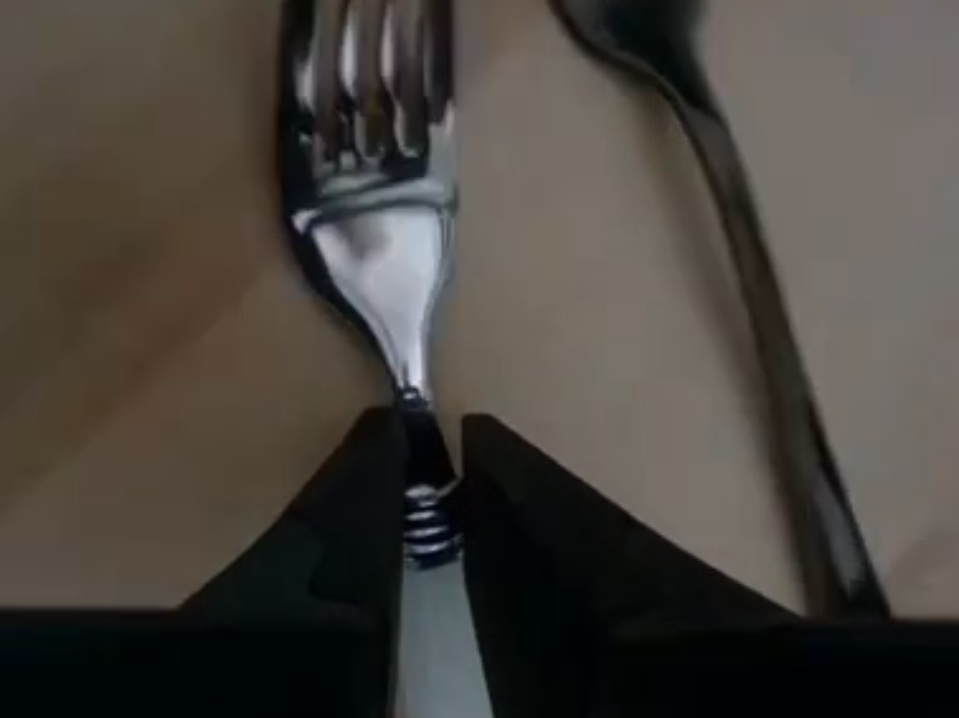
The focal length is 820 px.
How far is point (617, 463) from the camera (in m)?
0.11
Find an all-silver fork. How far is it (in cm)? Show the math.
Position in the image: (366, 39)
Opposite edges: (286, 212), (456, 208)
Size in the image = √((456 − 286)² + (212 − 208)²) = 170 px
Physical size ≈ 1.9 cm
Distance = focal length × physical size / size in the image = 820 × 1.9 / 170 = 9.2 cm
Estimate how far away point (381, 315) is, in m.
0.09
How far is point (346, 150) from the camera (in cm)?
8.8
